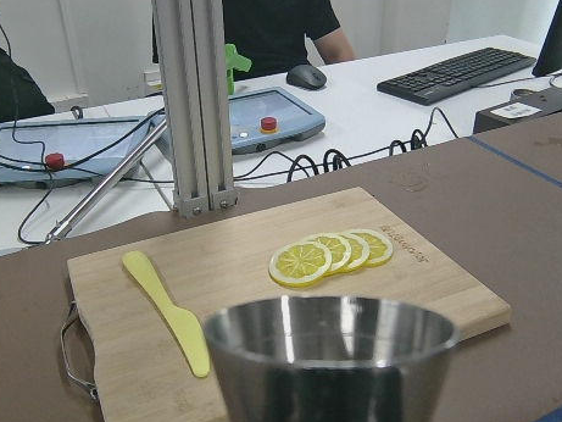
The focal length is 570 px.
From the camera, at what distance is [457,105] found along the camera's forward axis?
1203 mm

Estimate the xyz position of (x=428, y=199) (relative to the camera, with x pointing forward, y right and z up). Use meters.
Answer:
(0.663, 0.172, 0.013)

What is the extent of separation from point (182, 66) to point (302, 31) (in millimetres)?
1063

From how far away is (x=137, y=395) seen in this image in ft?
1.295

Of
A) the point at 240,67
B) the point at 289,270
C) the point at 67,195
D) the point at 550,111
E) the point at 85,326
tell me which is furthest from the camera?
the point at 240,67

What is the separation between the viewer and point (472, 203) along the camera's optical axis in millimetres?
653

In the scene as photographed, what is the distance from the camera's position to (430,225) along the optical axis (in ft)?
2.021

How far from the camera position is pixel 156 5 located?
514 mm

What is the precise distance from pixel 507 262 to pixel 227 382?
51.0 centimetres

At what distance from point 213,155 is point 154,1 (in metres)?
0.164

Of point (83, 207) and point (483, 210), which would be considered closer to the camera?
point (483, 210)

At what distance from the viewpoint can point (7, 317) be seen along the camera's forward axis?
495 mm

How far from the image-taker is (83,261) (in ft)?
1.751

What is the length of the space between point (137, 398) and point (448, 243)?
1.133 feet

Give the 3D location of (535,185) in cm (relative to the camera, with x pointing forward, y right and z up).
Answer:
(68.5, 30.6, 3.0)

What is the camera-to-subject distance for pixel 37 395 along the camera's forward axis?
0.419 meters

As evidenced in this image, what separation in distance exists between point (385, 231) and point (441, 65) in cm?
94.5

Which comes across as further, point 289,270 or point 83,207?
point 83,207

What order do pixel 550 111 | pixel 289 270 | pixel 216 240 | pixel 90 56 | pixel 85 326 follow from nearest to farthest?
pixel 85 326 < pixel 289 270 < pixel 216 240 < pixel 550 111 < pixel 90 56

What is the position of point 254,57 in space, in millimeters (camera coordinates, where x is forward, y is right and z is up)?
(1506, -71, 406)

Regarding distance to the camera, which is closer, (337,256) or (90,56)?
(337,256)

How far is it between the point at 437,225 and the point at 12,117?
99.0 centimetres

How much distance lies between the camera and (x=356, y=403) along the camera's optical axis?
3.58 inches
